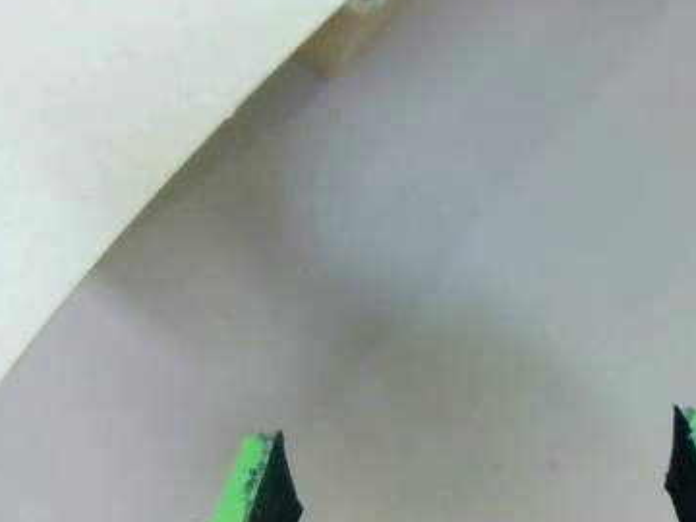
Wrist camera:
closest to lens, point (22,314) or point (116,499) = Point (22,314).
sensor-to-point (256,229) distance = 27 centimeters.
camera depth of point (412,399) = 28 centimeters.
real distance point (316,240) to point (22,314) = 15 centimeters.
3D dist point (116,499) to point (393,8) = 23 centimeters.
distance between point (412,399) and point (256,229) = 9 centimeters.
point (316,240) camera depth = 28 centimeters.
